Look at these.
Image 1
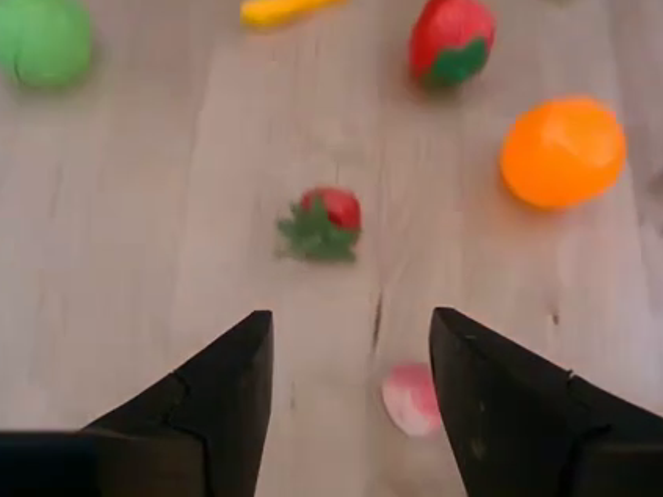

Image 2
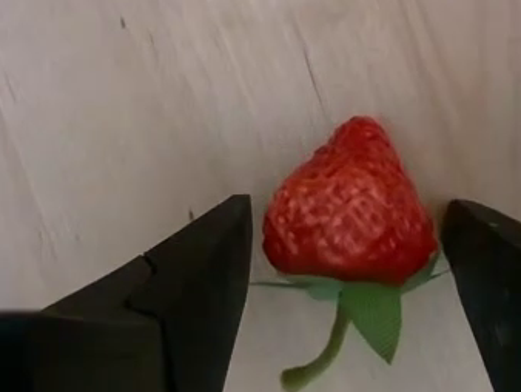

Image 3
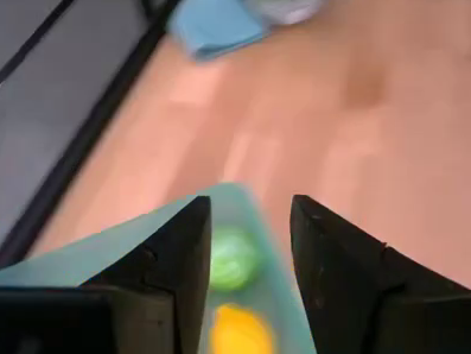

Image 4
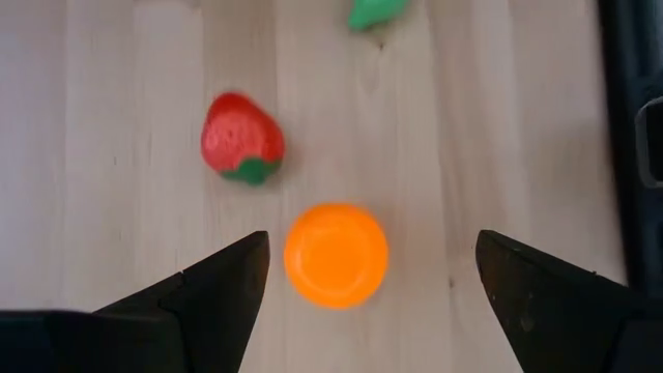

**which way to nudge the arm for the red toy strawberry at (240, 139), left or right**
Left

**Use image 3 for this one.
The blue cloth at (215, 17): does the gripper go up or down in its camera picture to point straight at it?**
Up

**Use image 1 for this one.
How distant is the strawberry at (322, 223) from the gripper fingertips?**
Approx. 11.8cm

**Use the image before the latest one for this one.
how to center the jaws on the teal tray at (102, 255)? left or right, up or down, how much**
10.5cm left; 13.5cm down

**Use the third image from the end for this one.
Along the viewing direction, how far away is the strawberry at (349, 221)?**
Approx. 8.5cm

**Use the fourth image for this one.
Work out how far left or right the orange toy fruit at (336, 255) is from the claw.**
1.0cm left

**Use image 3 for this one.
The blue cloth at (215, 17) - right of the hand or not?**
No

